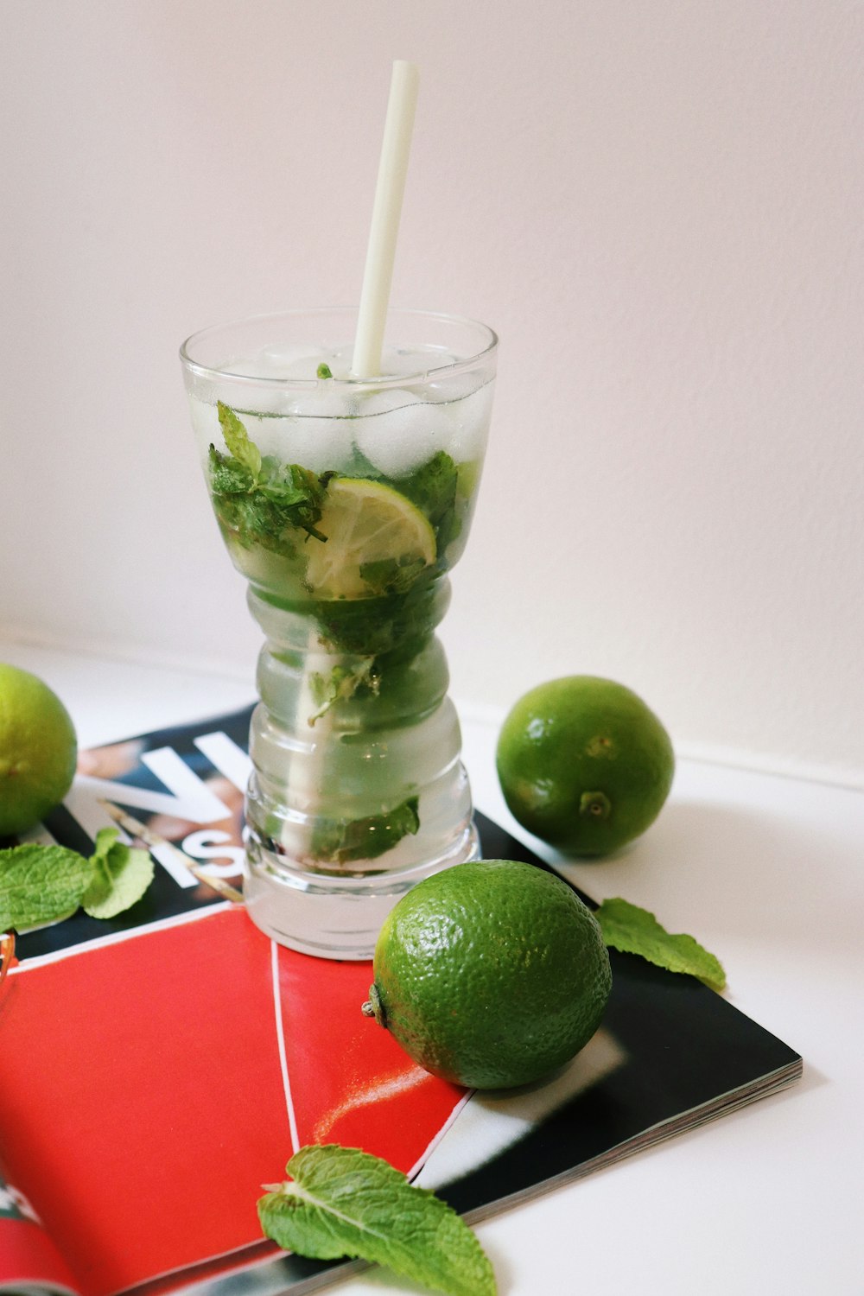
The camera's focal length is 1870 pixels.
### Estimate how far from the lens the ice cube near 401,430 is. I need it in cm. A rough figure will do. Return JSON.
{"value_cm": 46}

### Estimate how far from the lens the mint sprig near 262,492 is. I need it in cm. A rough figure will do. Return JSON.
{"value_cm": 46}

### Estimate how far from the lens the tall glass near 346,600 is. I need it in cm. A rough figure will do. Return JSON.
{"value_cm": 48}

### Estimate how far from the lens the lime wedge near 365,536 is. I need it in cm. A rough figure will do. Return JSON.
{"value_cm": 47}

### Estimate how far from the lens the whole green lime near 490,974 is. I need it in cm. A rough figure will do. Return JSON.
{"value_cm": 44}

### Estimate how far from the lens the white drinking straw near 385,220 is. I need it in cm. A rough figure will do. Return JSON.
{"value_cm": 46}

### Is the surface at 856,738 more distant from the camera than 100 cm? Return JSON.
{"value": false}

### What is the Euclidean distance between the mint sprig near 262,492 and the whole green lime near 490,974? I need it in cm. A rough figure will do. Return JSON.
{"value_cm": 13}

